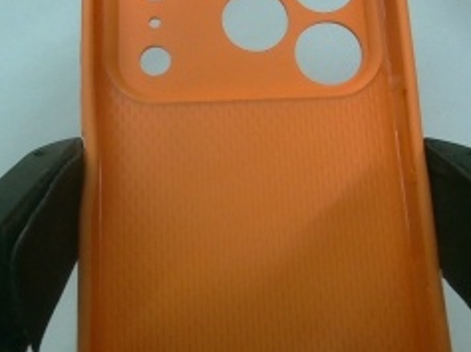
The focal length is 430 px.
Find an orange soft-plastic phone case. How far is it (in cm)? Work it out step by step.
Pixel: (259, 271)
Opposite edges: (84, 137), (420, 137)
Span in pixels = 420 - 84 = 336 px
Physical span ≈ 6.8 cm
Depth = focal length · physical span / span in pixels = 430 · 6.8 / 336 = 8.7 cm
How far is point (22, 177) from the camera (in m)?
0.077
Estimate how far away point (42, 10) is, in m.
0.216
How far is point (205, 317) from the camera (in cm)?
8.7
